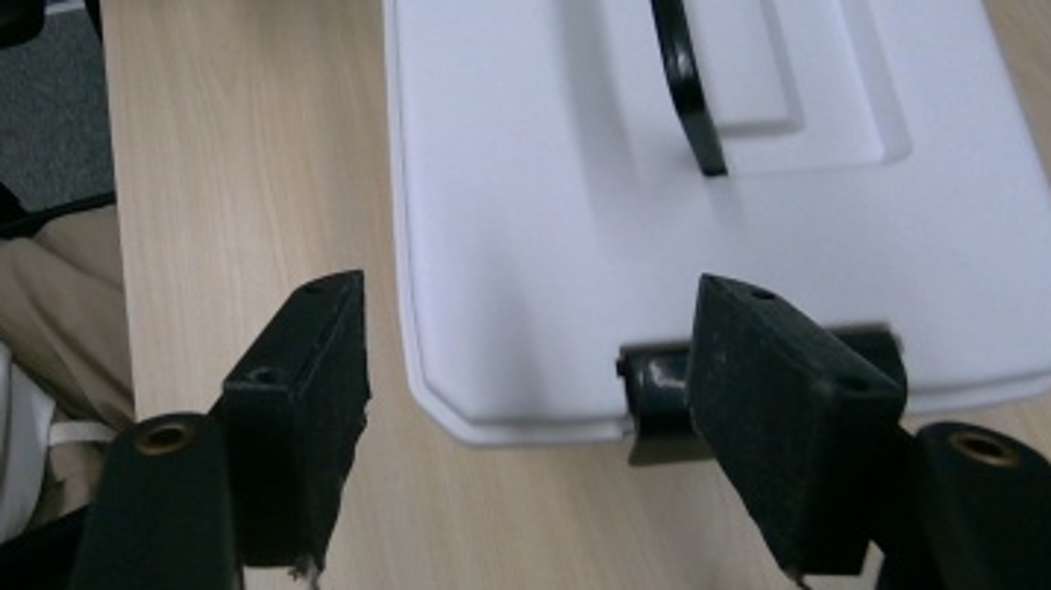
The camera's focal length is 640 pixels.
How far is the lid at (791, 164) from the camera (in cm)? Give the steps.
Physical size: about 17.8 cm
Edge pixels: (394, 184), (1037, 152)
Size in pixels = sqrt((1037 - 394)^2 + (184 - 152)^2) = 644 px
Depth = focal length * physical size / size in pixels = 640 * 17.8 / 644 = 17.7 cm
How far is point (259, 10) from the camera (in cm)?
37.3
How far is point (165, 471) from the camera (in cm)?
6.1
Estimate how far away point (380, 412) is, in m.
0.306
